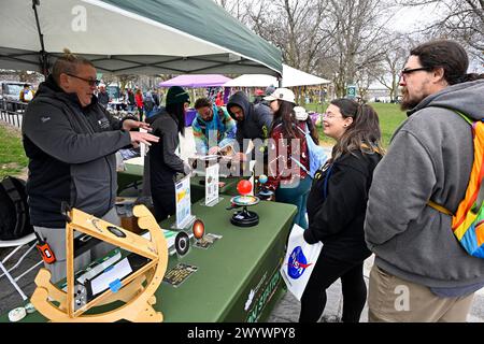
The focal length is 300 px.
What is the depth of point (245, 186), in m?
2.111
